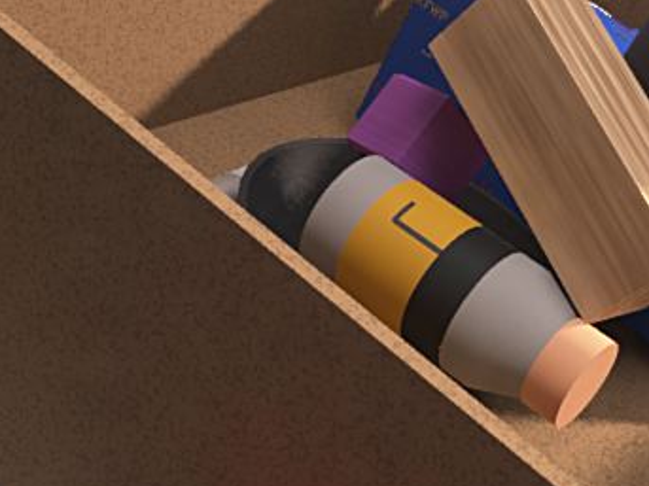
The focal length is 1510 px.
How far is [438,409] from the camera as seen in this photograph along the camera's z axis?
31.1cm

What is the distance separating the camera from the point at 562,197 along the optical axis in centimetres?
43.8

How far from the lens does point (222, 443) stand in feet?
1.155

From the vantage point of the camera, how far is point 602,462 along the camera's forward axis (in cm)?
50.9

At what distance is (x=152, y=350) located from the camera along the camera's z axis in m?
0.358

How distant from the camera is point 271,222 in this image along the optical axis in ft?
1.721

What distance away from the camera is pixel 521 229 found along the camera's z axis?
0.548m

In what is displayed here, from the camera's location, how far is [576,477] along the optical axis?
498 millimetres
